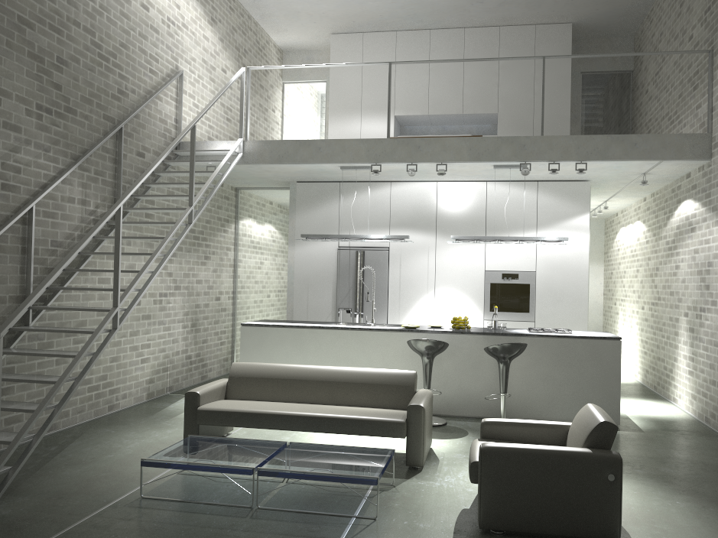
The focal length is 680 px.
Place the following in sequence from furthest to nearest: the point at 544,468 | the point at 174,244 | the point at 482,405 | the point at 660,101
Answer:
the point at 660,101 > the point at 482,405 > the point at 174,244 > the point at 544,468

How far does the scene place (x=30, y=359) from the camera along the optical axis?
613cm

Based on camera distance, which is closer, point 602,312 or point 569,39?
point 569,39

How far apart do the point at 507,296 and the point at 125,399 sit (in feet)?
17.0

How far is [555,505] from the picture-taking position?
4033 millimetres

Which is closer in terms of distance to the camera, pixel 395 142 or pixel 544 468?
pixel 544 468

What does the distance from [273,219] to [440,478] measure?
6423 mm

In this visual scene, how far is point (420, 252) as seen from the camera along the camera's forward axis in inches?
385

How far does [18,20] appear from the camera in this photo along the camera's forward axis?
5.90m

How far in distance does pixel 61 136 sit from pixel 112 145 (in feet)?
2.91

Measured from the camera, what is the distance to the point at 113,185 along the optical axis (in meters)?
7.43

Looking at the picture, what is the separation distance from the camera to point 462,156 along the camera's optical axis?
26.9ft

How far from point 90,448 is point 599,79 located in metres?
10.4

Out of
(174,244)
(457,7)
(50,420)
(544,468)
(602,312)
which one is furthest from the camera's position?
(602,312)

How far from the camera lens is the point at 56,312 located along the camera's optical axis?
649 cm

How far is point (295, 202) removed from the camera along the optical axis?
10134 millimetres

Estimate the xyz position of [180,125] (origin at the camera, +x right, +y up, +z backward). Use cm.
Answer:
(-233, 187, -886)

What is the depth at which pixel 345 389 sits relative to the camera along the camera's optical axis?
20.4ft

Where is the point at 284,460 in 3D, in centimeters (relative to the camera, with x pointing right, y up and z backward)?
(-52, -134, -474)

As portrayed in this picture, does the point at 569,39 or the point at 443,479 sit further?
the point at 569,39

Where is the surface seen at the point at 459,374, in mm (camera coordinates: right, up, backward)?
(1145, -1211, -7749)

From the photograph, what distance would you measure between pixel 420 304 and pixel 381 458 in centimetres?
504

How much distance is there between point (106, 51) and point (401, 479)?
5.36 meters
